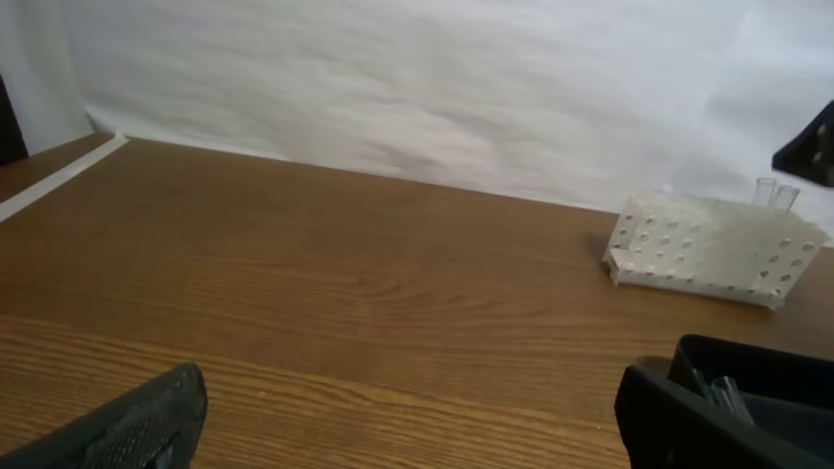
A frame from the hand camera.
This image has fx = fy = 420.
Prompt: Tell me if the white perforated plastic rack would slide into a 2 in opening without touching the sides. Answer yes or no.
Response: no

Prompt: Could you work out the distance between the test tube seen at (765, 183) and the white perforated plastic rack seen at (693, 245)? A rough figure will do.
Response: 10 in

